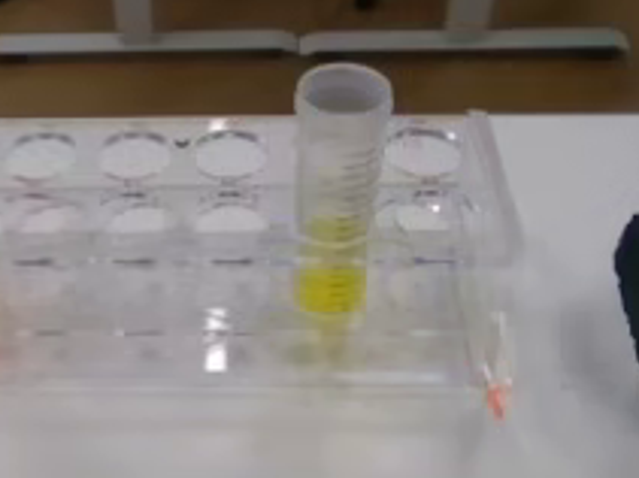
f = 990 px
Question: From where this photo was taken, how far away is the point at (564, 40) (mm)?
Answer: 1884 mm

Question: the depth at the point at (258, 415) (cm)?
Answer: 38.0 cm

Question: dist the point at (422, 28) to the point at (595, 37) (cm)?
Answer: 30.9 cm

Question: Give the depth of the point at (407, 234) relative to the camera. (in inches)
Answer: 14.8 in

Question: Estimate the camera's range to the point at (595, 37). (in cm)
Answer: 189.9 cm

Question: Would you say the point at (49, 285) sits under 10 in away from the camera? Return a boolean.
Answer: false

